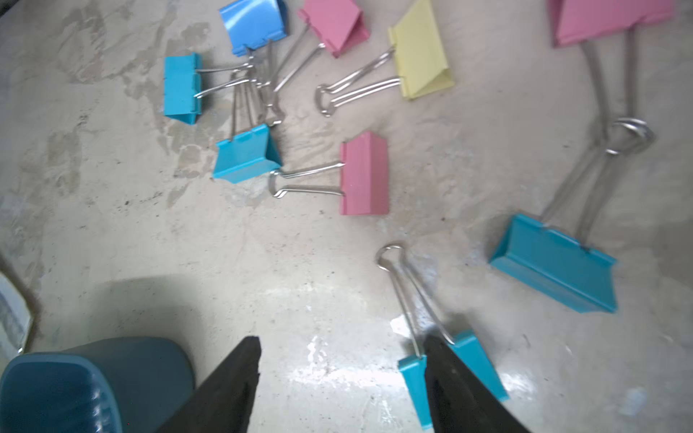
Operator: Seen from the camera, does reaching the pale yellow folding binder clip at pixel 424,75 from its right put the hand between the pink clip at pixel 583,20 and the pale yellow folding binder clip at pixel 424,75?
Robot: yes
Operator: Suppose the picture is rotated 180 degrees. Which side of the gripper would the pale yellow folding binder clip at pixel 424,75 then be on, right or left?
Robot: left
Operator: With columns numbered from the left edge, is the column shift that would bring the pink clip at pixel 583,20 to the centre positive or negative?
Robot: negative
